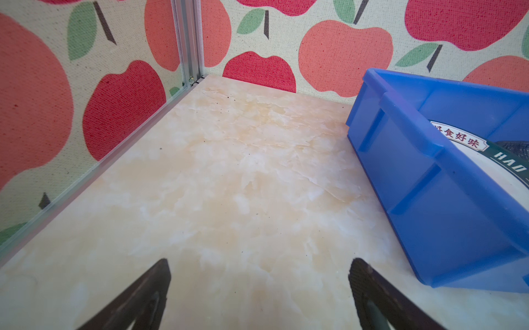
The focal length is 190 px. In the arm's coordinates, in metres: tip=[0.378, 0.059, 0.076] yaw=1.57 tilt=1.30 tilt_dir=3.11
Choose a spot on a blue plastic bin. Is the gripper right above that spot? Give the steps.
Blue plastic bin: at (460, 223)
Where the gripper would land: (249, 304)
Gap right in the image ≈ 0.146 m
Gap up in the image ≈ 0.033 m
Image right, in the arm's axes = (cos(yaw), sin(yaw)) = (cos(1.57), sin(1.57)) = (0.001, 1.000)
Image up, in the arm's axes = (-sin(yaw), cos(yaw)) = (-1.000, 0.001)
Move = gap right × image right + gap up × image up = 0.146 × (0.001, 1.000) + 0.033 × (-1.000, 0.001) = (-0.033, 0.146) m
New position = tip + move = (0.378, 0.059) + (-0.033, 0.146) = (0.345, 0.205) m
Length of the move = √((-0.033)² + 0.146²) = 0.150 m
Lined up (within 0.02 m)? 0.150 ≥ 0.02, so no
